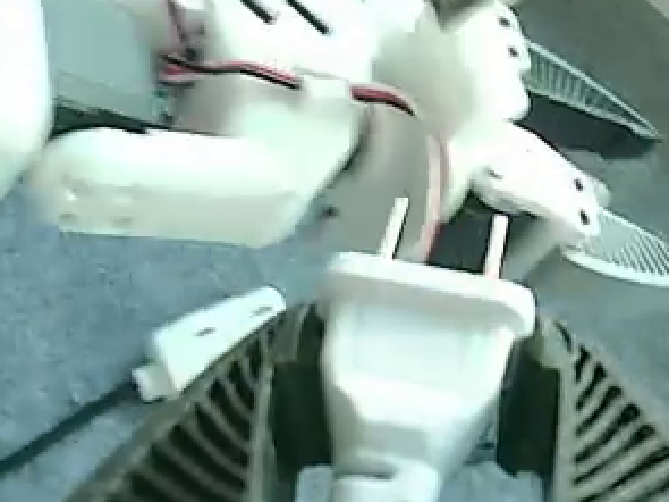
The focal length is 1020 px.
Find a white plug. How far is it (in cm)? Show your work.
Pixel: (202, 335)
Edge pixels: (137, 387), (259, 288)
Size in the image = √((259 - 137)² + (387 - 288)²) = 157 px
Real size ≈ 5.3 cm
Depth = focal length × real size / size in the image = 1020 × 5.3 / 157 = 34.4 cm
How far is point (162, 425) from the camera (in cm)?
10.2
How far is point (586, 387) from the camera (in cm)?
11.1
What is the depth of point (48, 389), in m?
0.339
